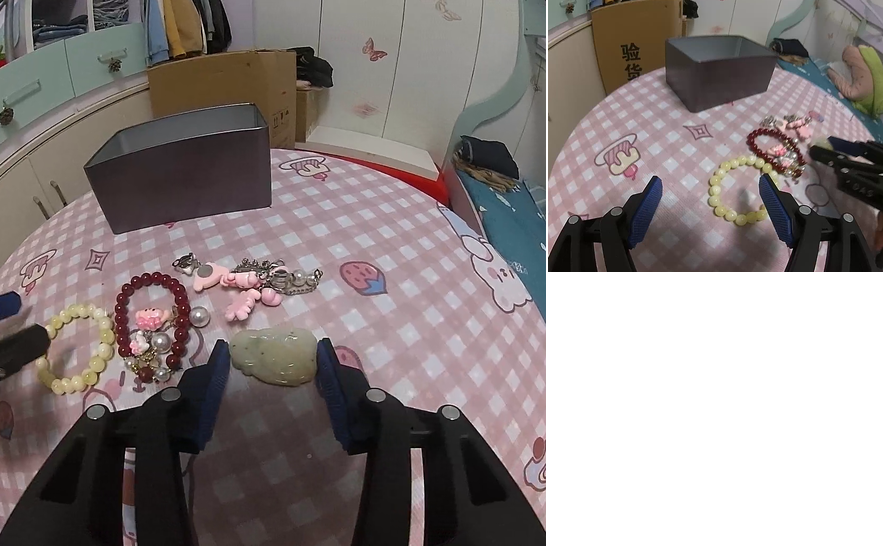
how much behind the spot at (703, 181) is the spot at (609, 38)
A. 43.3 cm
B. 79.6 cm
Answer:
A
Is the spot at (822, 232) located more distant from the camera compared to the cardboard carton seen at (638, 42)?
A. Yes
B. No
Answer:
B
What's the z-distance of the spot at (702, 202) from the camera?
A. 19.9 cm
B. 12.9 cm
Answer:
B
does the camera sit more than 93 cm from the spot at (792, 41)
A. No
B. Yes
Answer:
B
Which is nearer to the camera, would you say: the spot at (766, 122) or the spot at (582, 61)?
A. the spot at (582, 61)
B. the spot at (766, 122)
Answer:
B
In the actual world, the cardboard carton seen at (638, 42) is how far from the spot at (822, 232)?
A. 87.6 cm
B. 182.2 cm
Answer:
A
